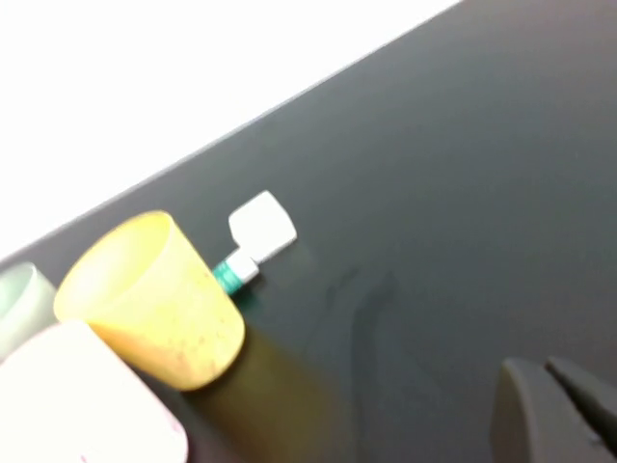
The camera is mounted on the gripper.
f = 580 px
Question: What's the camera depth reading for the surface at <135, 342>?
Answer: 25 cm

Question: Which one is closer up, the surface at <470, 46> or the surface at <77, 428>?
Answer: The surface at <77, 428>

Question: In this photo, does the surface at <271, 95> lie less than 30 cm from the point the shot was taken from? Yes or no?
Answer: No

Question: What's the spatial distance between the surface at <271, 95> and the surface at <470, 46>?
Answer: 18 cm

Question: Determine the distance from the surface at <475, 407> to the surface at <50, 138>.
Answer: 45 cm

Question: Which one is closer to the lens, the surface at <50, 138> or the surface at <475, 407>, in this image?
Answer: The surface at <475, 407>

